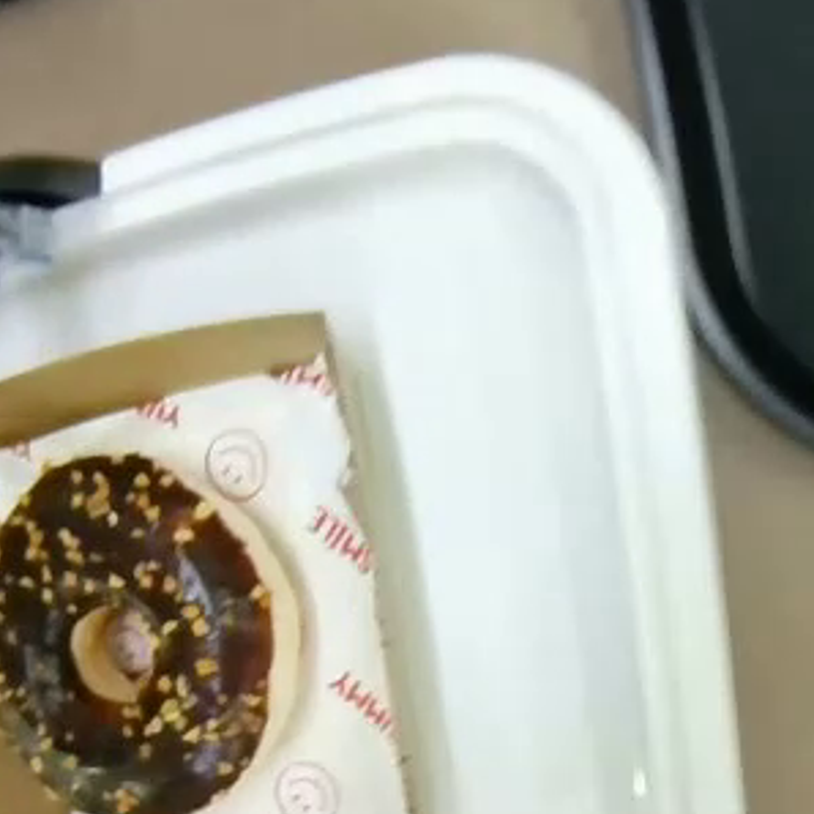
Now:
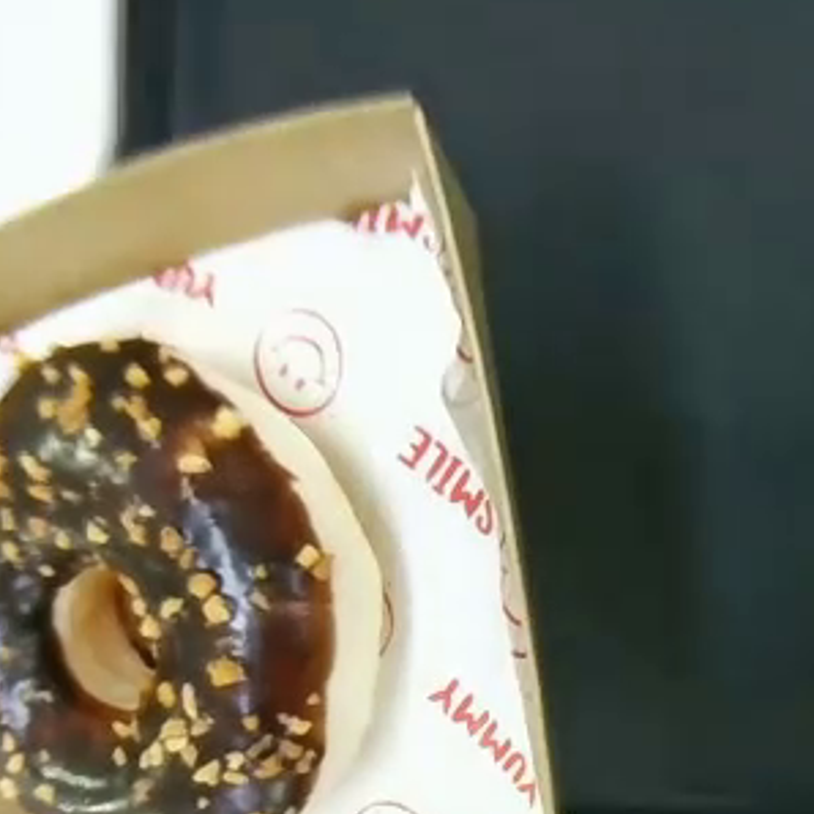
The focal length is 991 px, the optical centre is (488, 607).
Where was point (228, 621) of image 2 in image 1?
moved
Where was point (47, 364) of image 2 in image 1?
moved
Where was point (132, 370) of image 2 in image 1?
moved
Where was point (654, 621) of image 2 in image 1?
out of view
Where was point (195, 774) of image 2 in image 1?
moved
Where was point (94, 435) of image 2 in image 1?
moved
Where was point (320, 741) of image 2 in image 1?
moved
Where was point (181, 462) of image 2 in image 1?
moved
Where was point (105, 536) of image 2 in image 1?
moved
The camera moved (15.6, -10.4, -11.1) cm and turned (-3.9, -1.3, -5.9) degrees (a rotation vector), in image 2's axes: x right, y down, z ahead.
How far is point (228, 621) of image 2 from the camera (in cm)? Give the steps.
Match in image 1: it moved, so can't triangulate
Depth ~ 13.4 cm
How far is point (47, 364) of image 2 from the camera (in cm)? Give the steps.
Match in image 1: it moved, so can't triangulate
Depth ~ 13.9 cm
